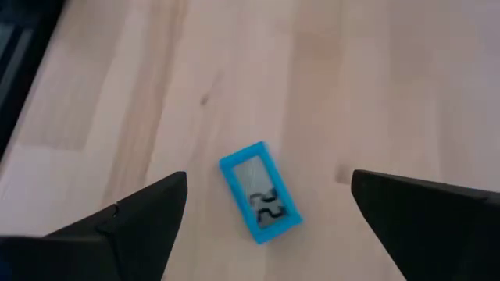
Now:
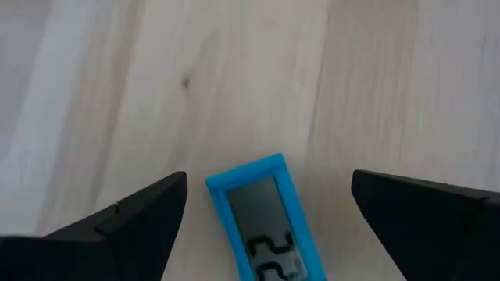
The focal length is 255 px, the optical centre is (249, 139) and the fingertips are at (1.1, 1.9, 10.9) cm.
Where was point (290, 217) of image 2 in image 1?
[273, 179]
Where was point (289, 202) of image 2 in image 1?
[271, 170]
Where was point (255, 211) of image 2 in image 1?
[251, 178]
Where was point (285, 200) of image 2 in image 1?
[268, 169]
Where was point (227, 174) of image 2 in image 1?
[232, 156]
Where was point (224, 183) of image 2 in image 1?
[230, 162]
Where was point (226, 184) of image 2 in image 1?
[231, 162]
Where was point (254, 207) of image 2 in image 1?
[250, 175]
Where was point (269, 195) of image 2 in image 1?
[258, 167]
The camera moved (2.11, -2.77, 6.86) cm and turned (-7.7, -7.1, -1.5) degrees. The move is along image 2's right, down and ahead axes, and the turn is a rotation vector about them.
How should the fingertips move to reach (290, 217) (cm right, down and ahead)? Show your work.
Same point in image 1: (273, 179)
Lens distortion: small
With the camera's turn undone = (273, 179) rotated by (7.7, 7.1, 1.5) degrees = (304, 146)
Disparity in y = 146 − 217 = -71 px
Pixels from centre = 146 − 139 = 7 px
Depth = (focal length × move down − pixels from centre × move ahead) ÷ disparity = (255 × (-2.77) − 7 × 6.86) ÷ (-71) = (-706.35 − 48.02) ÷ (-71) = -754.37 ÷ (-71) = 10.6 cm
Right of the camera = (x − centre x) × depth ÷ focal length = (290 − 249) × 10.6 ÷ 255 = 1.7 cm
Down from the camera = (y − centre y) × depth ÷ focal length = (217 − 139) × 10.6 ÷ 255 = 3.2 cm
From the fingertips = (right, down, depth) − fingertips = (1.7, 3.2, 10.6) − (1.1, 1.9, 10.9) = (0.6, 1.3, -0.3) cm
Would closing now pinch that exact spot? maybe
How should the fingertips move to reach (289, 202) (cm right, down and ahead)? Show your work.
Same point in image 1: (271, 170)
Lens distortion: small
With the camera's turn undone = (271, 170) rotated by (7.7, 7.1, 1.5) degrees = (303, 137)
Disparity in y = 137 − 202 = -65 px
Pixels from centre = 137 − 139 = -2 px
Depth = (focal length × move down − pixels from centre × move ahead) ÷ disparity = (255 × (-2.77) − (-2) × 6.86) ÷ (-65) = (-706.35 − (-13.72)) ÷ (-65) = -692.63 ÷ (-65) = 10.7 cm
Right of the camera = (x − centre x) × depth ÷ focal length = (289 − 249) × 10.7 ÷ 255 = 1.7 cm
Down from the camera = (y − centre y) × depth ÷ focal length = (202 − 139) × 10.7 ÷ 255 = 2.6 cm
From the fingertips = (right, down, depth) − fingertips = (1.7, 2.6, 10.7) − (1.1, 1.9, 10.9) = (0.6, 0.7, -0.2) cm
Would closing now pinch that exact spot? yes
